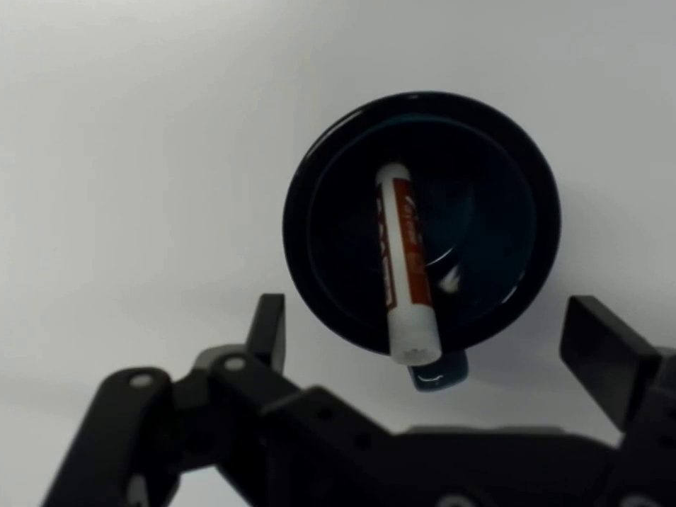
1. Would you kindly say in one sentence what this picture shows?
The picture shows a marker resting in a dark blue mug on a white surface, with a black robot gripper at the bottom edge.
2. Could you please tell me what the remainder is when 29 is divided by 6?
The remainder is 5 when 29 is divided by 6.
3. what is distance between the surface at x=78, y=196 and the marker @ x=405, y=260
(Unit: inches)
7.4
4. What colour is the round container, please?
Dark blue
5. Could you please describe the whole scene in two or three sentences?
A dark blue round mug with a small handle sits on a plain white surface, seen from above. A white marker with a reddish-brown label rests inside it, with one end leaning on the rim. Black gripper parts are visible along the bottom of the view.
6. How far does the camera sit from the marker @ x=405, y=260 in inches?
8.1
7. Give the depth of the surface at x=330, y=166 relative to the camera. (Unit: inches)
7.6
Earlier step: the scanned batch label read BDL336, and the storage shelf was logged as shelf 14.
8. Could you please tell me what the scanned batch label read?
The scanned batch label read BDL336.
